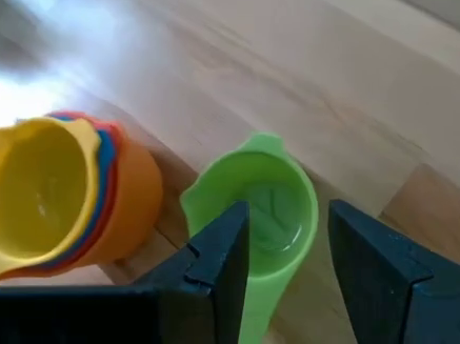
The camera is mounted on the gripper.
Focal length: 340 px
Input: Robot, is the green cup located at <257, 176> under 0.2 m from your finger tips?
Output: yes
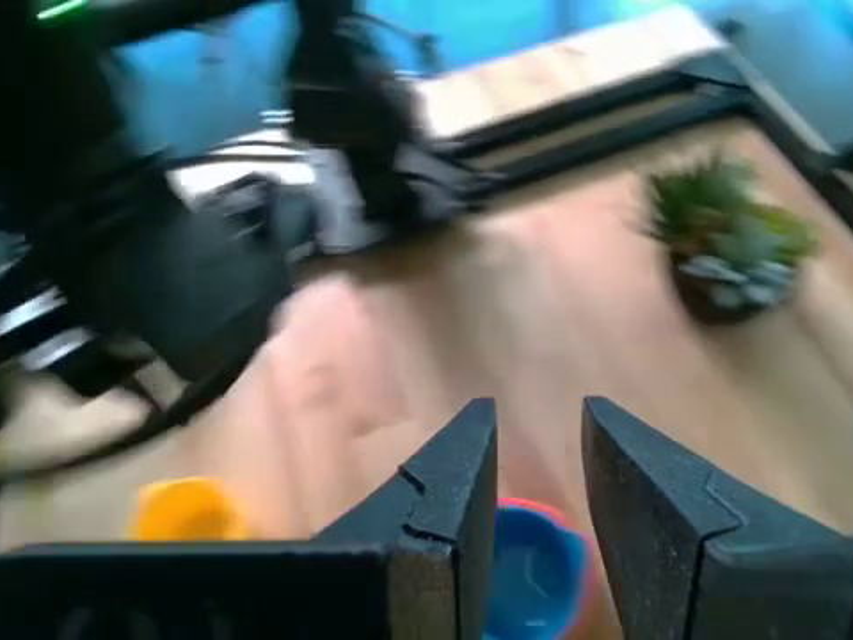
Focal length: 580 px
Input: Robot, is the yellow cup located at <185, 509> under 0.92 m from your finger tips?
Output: yes
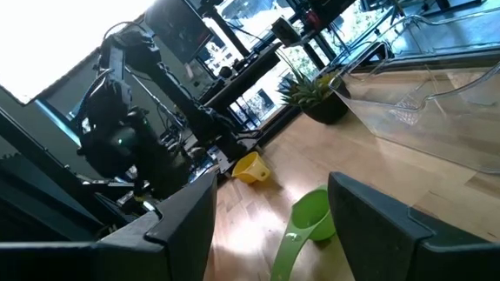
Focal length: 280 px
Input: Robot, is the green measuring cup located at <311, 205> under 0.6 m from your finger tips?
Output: yes
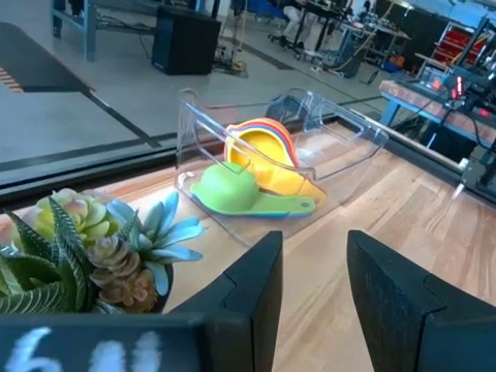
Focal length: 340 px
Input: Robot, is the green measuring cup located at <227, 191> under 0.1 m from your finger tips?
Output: no
